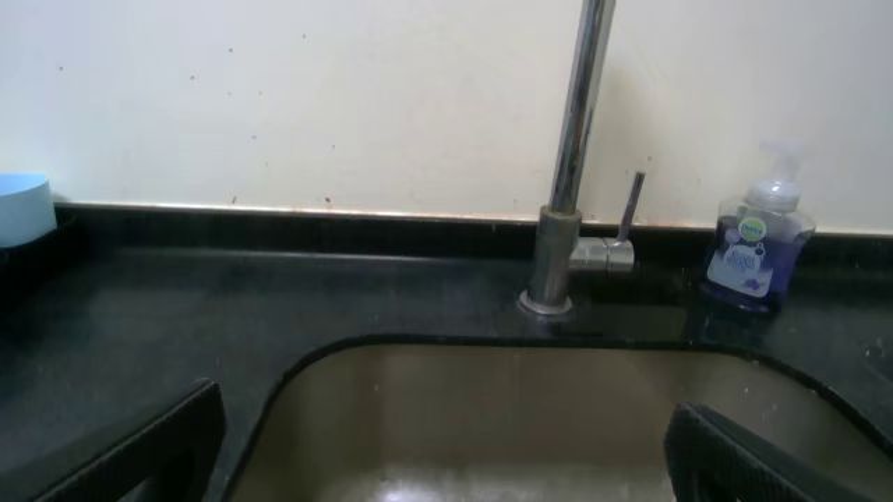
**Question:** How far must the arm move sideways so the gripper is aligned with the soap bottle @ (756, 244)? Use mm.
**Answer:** About 222 mm right.

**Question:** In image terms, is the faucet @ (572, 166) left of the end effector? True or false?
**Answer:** false

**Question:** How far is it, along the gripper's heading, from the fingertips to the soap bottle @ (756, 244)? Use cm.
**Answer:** About 24.1 cm.

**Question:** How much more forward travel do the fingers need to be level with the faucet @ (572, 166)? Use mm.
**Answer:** 237 mm ahead.

